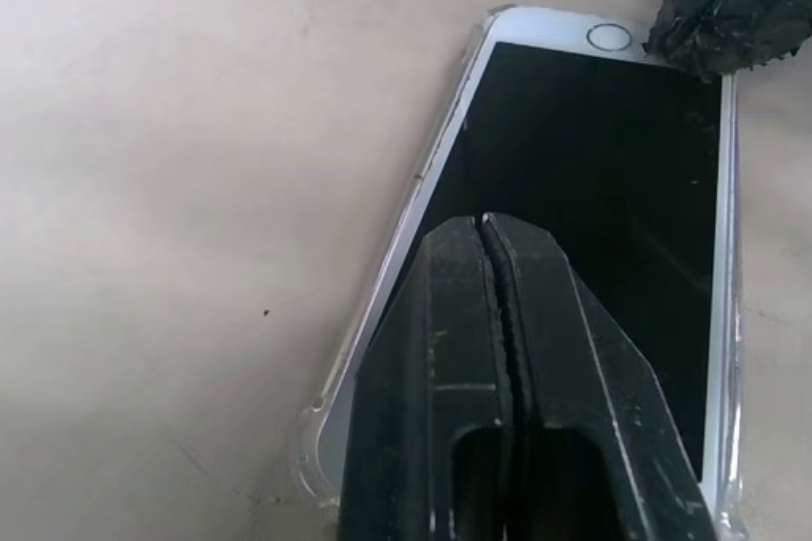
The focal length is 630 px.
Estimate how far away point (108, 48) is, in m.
0.150
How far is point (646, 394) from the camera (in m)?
0.061
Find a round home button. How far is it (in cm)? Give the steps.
Location: (608, 37)
Opposite edges: (586, 37), (630, 37)
Apparent size = 630 - 586 = 44 px
Real size ≈ 1.1 cm
Distance = focal length * real size / apparent size = 630 * 1.1 / 44 = 15.8 cm
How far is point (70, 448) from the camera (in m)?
0.091
